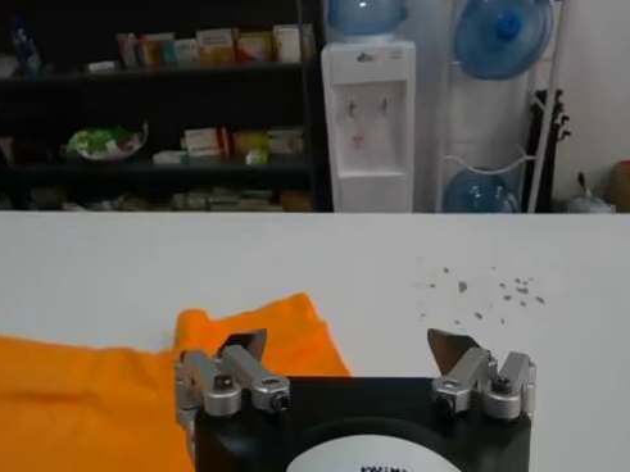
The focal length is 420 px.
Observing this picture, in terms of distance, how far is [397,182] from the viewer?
1.53 meters

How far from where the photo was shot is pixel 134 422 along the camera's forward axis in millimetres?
316

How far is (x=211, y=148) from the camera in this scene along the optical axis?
1851 mm

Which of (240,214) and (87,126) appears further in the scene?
(87,126)

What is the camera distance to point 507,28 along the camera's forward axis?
112.4 centimetres

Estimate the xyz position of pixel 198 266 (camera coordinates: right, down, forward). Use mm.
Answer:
(-135, 35, 492)

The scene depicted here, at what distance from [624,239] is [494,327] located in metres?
0.22

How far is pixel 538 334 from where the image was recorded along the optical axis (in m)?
0.35

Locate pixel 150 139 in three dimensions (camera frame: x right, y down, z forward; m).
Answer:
(-0.767, -0.453, 1.987)

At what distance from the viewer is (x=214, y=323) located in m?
0.39

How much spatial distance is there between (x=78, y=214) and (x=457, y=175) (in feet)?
4.64

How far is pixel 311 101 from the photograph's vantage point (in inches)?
65.29

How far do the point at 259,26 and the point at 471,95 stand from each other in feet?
2.92

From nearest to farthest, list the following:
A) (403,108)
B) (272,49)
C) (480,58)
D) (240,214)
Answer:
1. (240,214)
2. (480,58)
3. (403,108)
4. (272,49)

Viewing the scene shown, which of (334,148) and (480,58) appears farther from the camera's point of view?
(334,148)

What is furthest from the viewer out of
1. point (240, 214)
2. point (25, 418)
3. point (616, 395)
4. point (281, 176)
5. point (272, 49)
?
point (281, 176)

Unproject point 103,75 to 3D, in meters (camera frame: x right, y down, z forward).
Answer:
(-0.822, -0.626, 1.652)

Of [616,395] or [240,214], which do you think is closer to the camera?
[616,395]

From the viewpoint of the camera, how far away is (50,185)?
85.81 inches

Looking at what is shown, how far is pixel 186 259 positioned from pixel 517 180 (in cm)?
149.8

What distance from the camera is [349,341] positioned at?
36.5 cm

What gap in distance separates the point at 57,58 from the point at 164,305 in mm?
1957

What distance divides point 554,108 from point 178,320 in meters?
1.65
